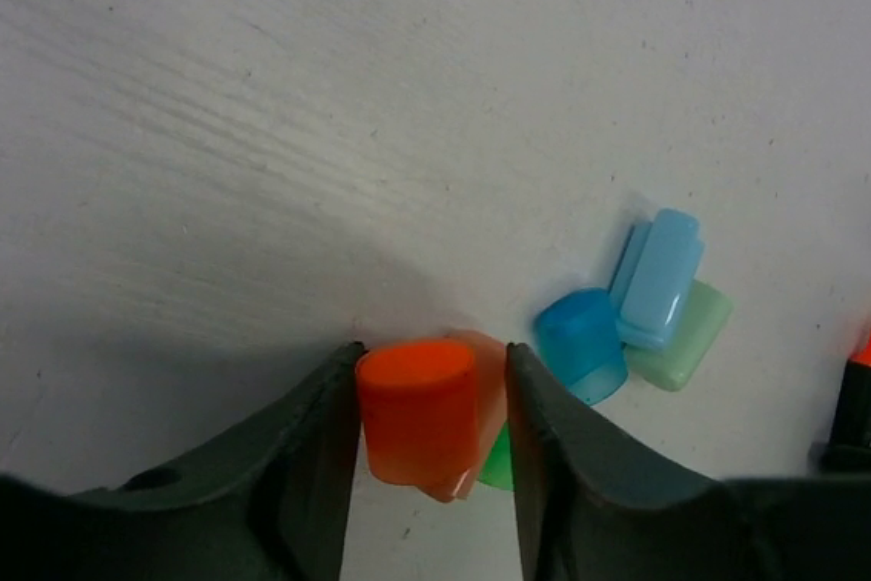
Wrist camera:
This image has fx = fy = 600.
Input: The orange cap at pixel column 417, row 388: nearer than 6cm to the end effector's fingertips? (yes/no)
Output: yes
